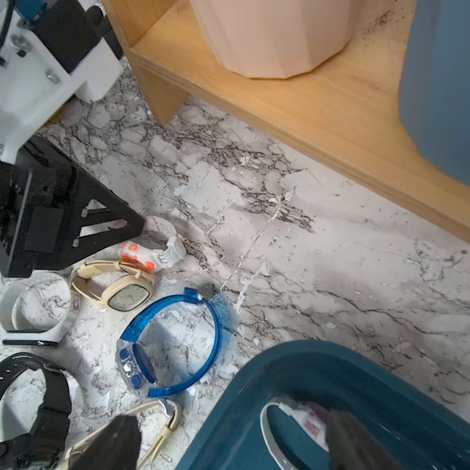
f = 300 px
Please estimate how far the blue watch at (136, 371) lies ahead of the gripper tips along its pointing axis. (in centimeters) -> Approx. 8.5 cm.
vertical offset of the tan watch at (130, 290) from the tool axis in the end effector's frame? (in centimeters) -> For the arm to point straight at the tan watch at (130, 290), its up/down shift in the gripper's own frame is 3.8 cm down.
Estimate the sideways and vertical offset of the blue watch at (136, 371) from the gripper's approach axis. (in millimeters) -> Shift 59 mm to the left and 62 mm down.
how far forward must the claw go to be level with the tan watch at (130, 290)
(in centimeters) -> Estimated 14.3 cm.
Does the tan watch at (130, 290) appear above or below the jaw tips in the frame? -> The tan watch at (130, 290) appears above the jaw tips in the frame.
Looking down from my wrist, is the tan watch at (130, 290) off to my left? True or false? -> true
